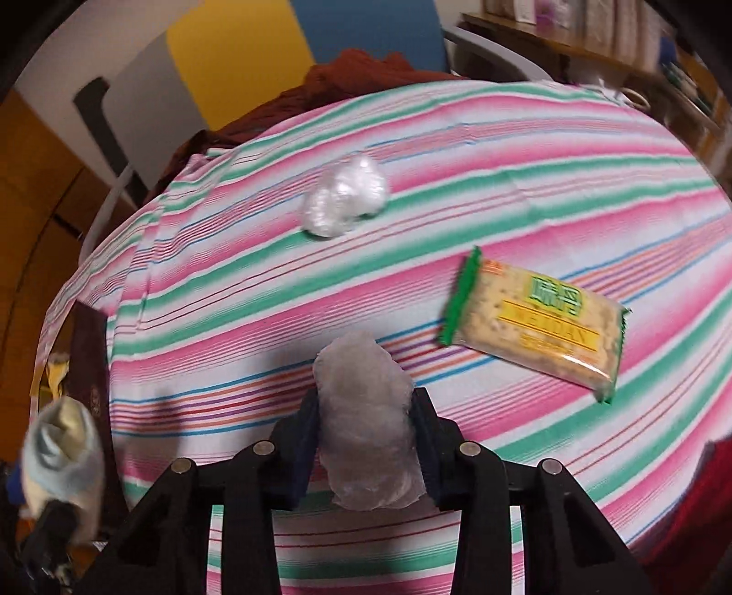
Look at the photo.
(1) The white plastic wad seen at (345, 198) is how far from the camera? A rough figure will do. Say it as you would aloud.
Solution: Eighteen centimetres.
(2) The crumpled grey plastic bag seen at (369, 427) is how far from the camera? A rough figure will do. Say it as you would aloud.
Solution: Nine centimetres.
(3) The cracker packet seen at (536, 324) is how far from the camera? A rough figure will do. Say it as you would aloud.
Solution: Twelve centimetres.
(4) The point at (279, 152) is how far from the camera? A rough figure will do. Say it as you would aloud.
Solution: Twenty-six centimetres.
